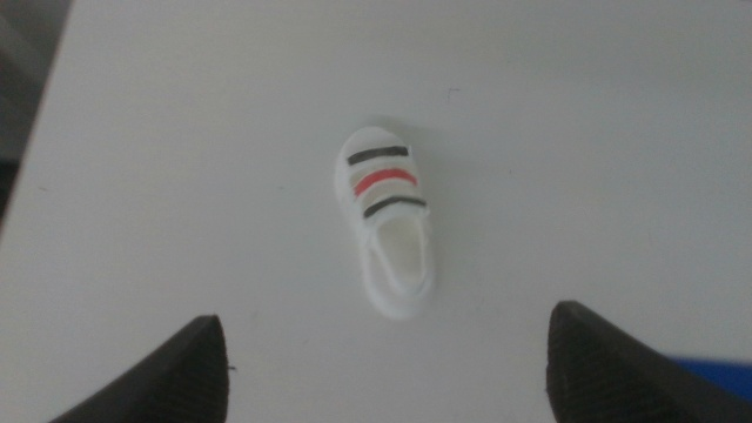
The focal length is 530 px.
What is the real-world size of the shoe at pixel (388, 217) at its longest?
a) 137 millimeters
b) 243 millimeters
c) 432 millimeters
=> a
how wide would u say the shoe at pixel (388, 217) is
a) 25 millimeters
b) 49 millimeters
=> b
